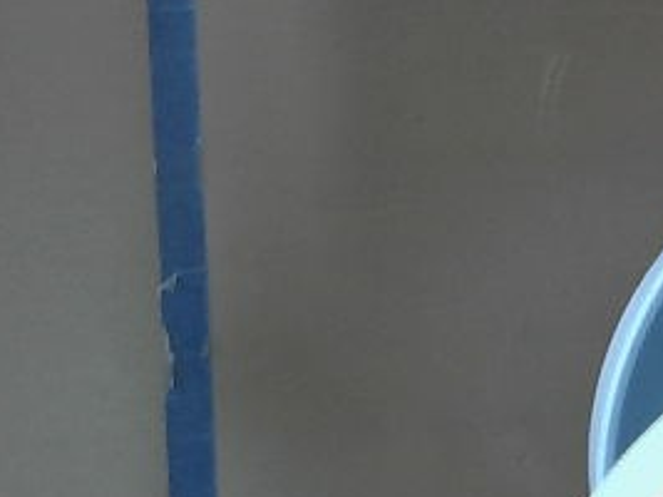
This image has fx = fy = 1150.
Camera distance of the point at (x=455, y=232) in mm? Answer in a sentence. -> The depth of the point at (x=455, y=232) is 255mm.
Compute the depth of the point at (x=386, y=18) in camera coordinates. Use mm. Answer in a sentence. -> The scene depth at the point at (x=386, y=18) is 254mm.
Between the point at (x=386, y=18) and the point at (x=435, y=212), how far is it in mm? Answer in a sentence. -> Going straight from the point at (x=435, y=212) to the point at (x=386, y=18) covers 43mm.
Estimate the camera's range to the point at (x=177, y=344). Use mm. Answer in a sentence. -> The z-distance from the camera to the point at (x=177, y=344) is 252mm.
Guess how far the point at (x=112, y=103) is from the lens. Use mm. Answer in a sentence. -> The z-distance from the camera to the point at (x=112, y=103) is 251mm.
